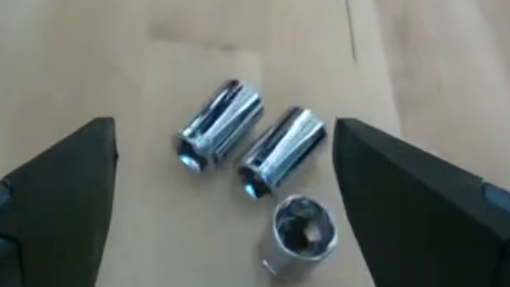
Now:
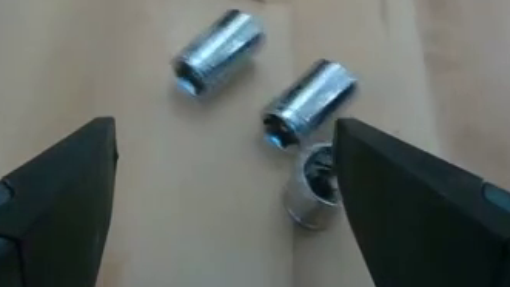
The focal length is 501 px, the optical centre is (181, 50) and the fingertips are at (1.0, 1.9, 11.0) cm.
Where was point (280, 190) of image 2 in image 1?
[256, 242]
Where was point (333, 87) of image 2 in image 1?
[304, 135]
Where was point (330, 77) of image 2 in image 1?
[301, 125]
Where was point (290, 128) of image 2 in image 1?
[262, 179]
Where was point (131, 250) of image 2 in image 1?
out of view
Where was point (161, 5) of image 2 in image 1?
[136, 58]
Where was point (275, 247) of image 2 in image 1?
out of view
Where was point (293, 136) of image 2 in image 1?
[265, 187]
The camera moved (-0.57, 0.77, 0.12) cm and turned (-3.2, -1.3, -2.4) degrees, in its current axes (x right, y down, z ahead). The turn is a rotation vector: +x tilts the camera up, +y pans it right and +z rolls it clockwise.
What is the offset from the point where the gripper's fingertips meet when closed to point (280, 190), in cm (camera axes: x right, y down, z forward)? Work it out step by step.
In image 1: (256, 242)
Lens distortion: small
With the camera's turn undone = (256, 242) rotated by (3.2, 1.3, 2.4) degrees = (259, 214)
Disparity in y = 214 − 190 = 24 px
Pixels from centre = 214 − 50 = 164 px
Depth = (focal length × move down − pixels from centre × move ahead) ÷ disparity = (501 × 0.77 − 164 × 0.12) ÷ 24 = (385.77 − 19.68) ÷ 24 = 366.09 ÷ 24 = 15.3 cm
Right of the camera = (x − centre x) × depth ÷ focal length = (280 − 181) × 15.3 ÷ 501 = 3.0 cm
Down from the camera = (y − centre y) × depth ÷ focal length = (190 − 50) × 15.3 ÷ 501 = 4.3 cm
Offset = (right, down, depth) − fingertips = (3.0, 4.3, 15.3) − (1.0, 1.9, 11.0) = (2.0, 2.4, 4.3) cm
Would closing now pinch that exact spot? no
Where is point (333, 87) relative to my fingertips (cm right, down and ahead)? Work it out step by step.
In image 1: (304, 135)
Lens distortion: small
With the camera's turn undone = (304, 135) rotated by (3.2, 1.3, 2.4) degrees = (312, 112)
Disparity in y = 112 − 87 = 25 px
Pixels from centre = 112 − 50 = 62 px
Depth = (focal length × move down − pixels from centre × move ahead) ÷ disparity = (501 × 0.77 − 62 × 0.12) ÷ 25 = (385.77 − 7.44) ÷ 25 = 378.33 ÷ 25 = 15.1 cm
Right of the camera = (x − centre x) × depth ÷ focal length = (333 − 181) × 15.1 ÷ 501 = 4.6 cm
Down from the camera = (y − centre y) × depth ÷ focal length = (87 − 50) × 15.1 ÷ 501 = 1.1 cm
Offset = (right, down, depth) − fingertips = (4.6, 1.1, 15.1) − (1.0, 1.9, 11.0) = (3.6, -0.8, 4.1) cm
Would closing now pinch that exact spot? no
